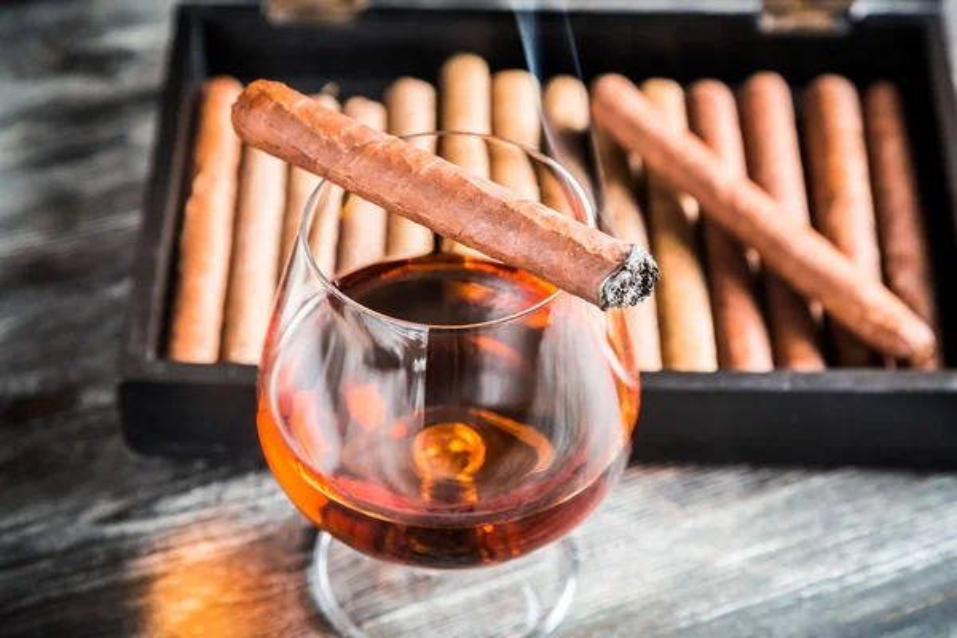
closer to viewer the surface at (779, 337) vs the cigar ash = cigar ash
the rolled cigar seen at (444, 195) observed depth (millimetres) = 420
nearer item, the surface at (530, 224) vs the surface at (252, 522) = surface at (530, 224)
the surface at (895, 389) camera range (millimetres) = 526
